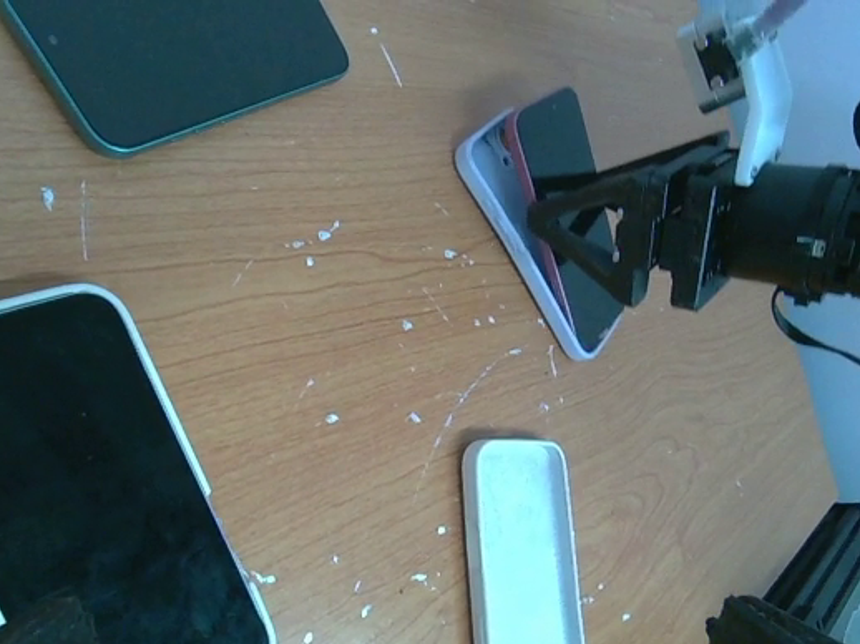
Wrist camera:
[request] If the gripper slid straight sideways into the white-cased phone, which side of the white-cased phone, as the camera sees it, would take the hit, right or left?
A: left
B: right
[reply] B
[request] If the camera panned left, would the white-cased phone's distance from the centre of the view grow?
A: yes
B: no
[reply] B
